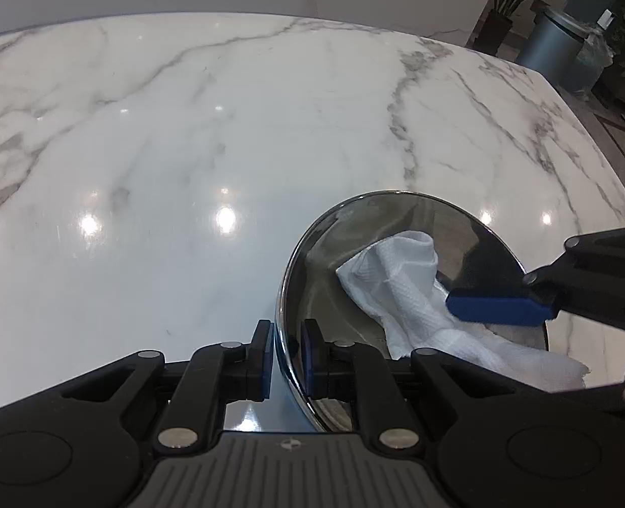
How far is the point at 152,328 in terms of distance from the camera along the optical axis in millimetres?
183

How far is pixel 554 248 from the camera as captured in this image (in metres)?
0.29

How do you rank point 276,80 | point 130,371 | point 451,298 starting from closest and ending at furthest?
point 130,371, point 451,298, point 276,80

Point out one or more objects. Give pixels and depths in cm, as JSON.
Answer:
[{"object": "grey bin", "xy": [559, 39], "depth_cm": 121.6}, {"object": "shiny steel bowl", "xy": [382, 216], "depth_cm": 17.1}, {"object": "white marble table", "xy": [129, 155], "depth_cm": 23.4}, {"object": "crumpled white cloth", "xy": [398, 277], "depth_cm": 16.6}]

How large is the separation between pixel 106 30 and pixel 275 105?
0.742 ft

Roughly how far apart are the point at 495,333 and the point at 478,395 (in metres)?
0.10

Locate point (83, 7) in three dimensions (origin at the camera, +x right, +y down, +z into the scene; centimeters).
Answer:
(-78.4, -85.8, 91.9)

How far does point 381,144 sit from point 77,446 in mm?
294

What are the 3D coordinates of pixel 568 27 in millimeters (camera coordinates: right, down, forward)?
(1165, -976, 1152)

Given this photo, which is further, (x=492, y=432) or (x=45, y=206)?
(x=45, y=206)

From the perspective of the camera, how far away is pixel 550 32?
123.1 cm

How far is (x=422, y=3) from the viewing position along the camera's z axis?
47.17 inches

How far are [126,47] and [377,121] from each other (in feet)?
0.84

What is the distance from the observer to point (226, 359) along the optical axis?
0.10 meters

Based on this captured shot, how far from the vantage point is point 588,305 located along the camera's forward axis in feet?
0.37

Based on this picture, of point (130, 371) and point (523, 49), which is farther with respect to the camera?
point (523, 49)

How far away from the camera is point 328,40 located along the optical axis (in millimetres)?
376

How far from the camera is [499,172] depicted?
12.81 inches
